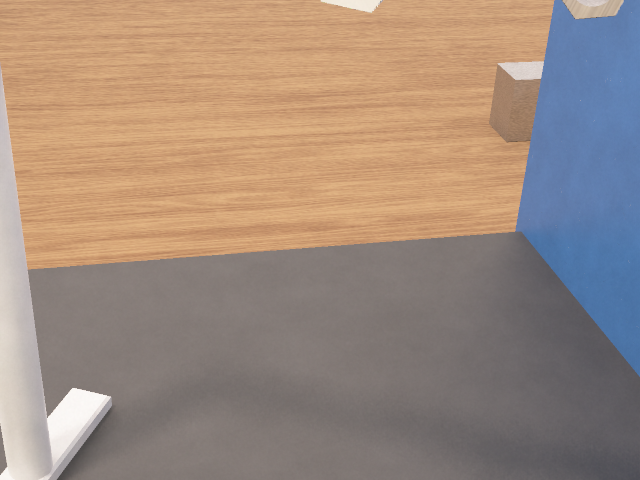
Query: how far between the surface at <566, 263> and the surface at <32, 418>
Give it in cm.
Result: 47.7 centimetres
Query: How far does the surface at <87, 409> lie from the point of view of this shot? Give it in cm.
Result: 64.5 centimetres
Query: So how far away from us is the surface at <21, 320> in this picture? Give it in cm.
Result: 52.9 centimetres
